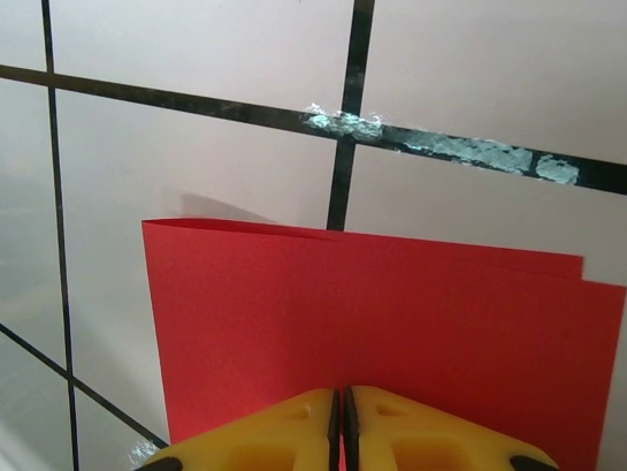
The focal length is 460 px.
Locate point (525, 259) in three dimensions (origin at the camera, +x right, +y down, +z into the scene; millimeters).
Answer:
(33, 4, 68)

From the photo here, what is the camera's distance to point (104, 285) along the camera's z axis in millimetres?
138

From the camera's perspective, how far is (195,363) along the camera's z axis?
0.365 feet

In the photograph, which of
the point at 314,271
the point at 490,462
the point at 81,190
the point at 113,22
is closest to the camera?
the point at 490,462

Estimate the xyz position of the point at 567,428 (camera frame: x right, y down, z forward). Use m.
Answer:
(0.040, 0.031, 0.069)

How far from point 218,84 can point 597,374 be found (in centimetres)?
8.8

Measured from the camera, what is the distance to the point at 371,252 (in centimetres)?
8.1

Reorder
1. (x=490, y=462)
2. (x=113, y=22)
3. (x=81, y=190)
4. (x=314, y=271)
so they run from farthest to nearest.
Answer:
(x=81, y=190) > (x=113, y=22) > (x=314, y=271) > (x=490, y=462)

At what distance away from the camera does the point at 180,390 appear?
11.7 cm

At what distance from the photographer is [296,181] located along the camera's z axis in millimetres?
90

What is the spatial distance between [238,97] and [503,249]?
60 millimetres

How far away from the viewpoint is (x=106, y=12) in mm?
114

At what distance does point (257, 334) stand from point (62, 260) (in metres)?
0.09

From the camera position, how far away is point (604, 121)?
0.194ft

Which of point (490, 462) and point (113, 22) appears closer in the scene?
point (490, 462)

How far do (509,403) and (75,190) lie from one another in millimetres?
128

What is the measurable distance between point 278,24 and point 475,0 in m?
0.04

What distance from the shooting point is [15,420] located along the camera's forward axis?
0.659 feet

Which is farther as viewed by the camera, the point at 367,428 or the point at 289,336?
the point at 289,336

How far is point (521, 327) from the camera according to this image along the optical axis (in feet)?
0.23

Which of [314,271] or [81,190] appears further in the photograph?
[81,190]

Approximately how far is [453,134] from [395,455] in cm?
5.0

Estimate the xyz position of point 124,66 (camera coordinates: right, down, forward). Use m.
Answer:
(-0.046, -0.041, 0.114)
